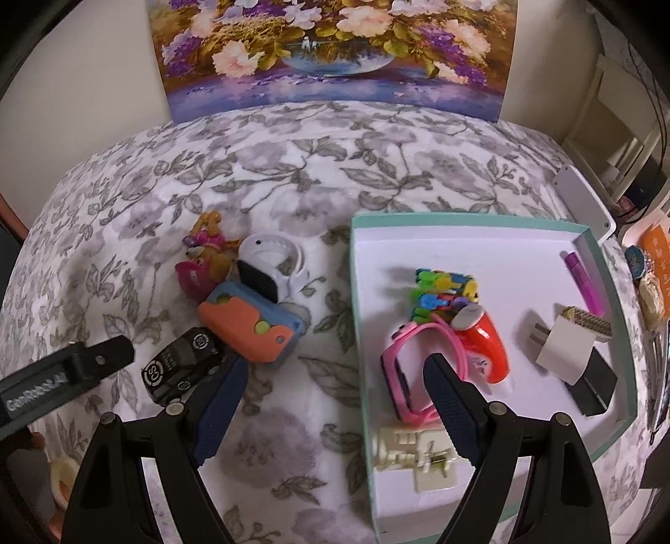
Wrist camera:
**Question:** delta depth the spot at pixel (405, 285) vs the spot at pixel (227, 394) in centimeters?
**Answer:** 10.2

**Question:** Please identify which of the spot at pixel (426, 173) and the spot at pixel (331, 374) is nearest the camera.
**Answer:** spot at pixel (331, 374)

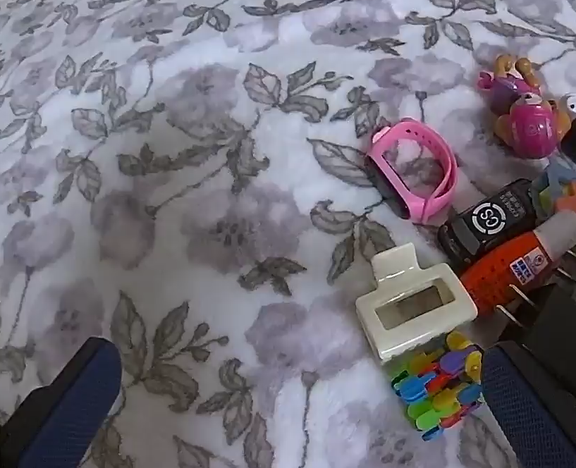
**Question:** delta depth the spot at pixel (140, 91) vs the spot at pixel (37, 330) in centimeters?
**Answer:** 7.4

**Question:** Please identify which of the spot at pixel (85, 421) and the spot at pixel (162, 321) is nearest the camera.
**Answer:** spot at pixel (85, 421)

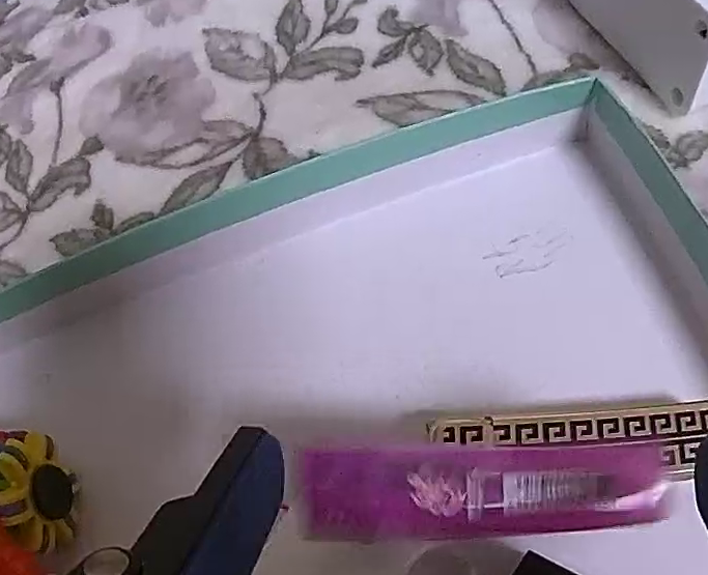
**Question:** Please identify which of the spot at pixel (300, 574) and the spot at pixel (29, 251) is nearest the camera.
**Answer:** spot at pixel (300, 574)

